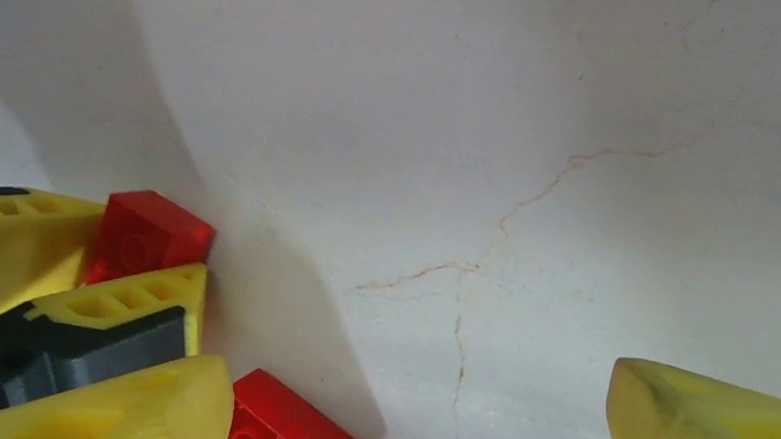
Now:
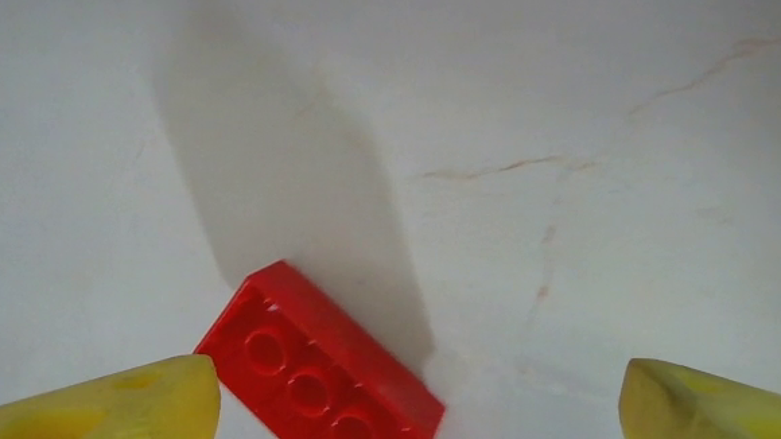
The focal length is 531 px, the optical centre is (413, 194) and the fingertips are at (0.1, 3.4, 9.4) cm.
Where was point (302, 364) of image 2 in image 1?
out of view
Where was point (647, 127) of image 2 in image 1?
[515, 232]
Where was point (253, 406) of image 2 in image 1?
out of view
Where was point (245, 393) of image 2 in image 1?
out of view
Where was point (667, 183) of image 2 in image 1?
[539, 275]
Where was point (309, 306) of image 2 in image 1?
[280, 405]
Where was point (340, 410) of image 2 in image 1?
out of view
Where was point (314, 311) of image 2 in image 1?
[284, 410]
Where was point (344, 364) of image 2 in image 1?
out of view
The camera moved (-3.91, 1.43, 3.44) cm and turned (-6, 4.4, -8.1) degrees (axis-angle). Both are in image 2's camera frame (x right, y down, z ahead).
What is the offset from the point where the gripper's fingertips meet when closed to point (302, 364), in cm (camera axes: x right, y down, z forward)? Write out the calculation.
Match in image 1: out of view, so can't triangulate
Depth by eye ≈ 14.0 cm
Right of the camera = (x - centre x) × depth / focal length = (302 - 413) × 14.0 / 531 = -2.9 cm
Down from the camera = (y - centre y) × depth / focal length = (364 - 194) × 14.0 / 531 = 4.5 cm
From the fingertips = (right, down, depth) - fingertips = (-2.9, 4.5, 14.0) - (0.1, 3.4, 9.4) = (-3.0, 1.1, 4.6) cm
Between the fingers? no
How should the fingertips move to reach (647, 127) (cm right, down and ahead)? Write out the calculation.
Match in image 1: (515, 232)
Lens distortion: small
Without the rotation = (515, 232) rotated by (6, -4.4, 8.1) degrees = (471, 187)
Shift in x = 471 - 647 = -176 px
Pixels from centre = 471 - 413 = 58 px
Depth = (focal length × move right - pixels from centre × move ahead) / shift = (531 × (-3.91) - 58 × 3.44) / (-176) = (-2076.21 - 199.52) / (-176) = -2275.73 / (-176) = 12.9 cm
Right of the camera = (x - centre x) × depth / focal length = (647 - 413) × 12.9 / 531 = 5.7 cm
Down from the camera = (y - centre y) × depth / focal length = (127 - 194) × 12.9 / 531 = -1.6 cm
From the fingertips = (right, down, depth) - fingertips = (5.7, -1.6, 12.9) - (0.1, 3.4, 9.4) = (5.6, -5.0, 3.5) cm
Between the fingers? no
